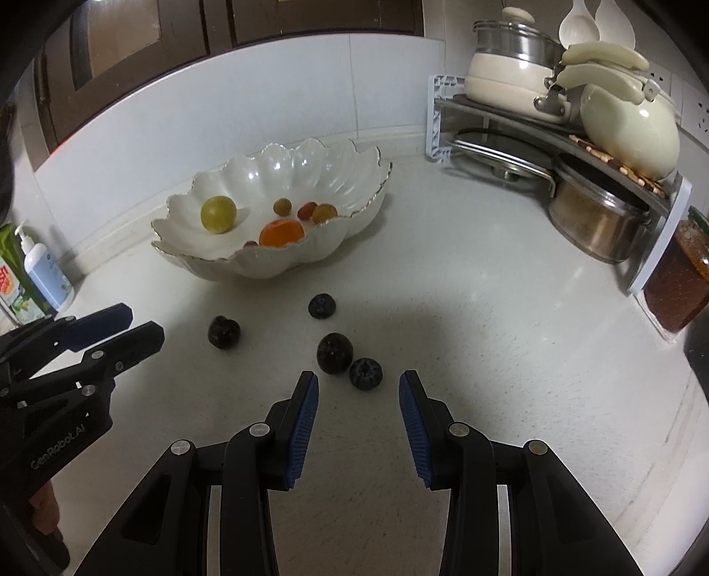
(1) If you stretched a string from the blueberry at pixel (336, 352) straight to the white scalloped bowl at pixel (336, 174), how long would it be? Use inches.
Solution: 10.5 inches.
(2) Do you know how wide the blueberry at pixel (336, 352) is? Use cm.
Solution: 2.5 centimeters.
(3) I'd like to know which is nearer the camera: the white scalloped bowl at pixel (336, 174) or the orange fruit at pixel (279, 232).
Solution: The orange fruit.
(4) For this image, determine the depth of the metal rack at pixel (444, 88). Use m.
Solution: 0.326 meters.
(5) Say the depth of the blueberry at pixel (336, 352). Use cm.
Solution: 18.1 centimeters.
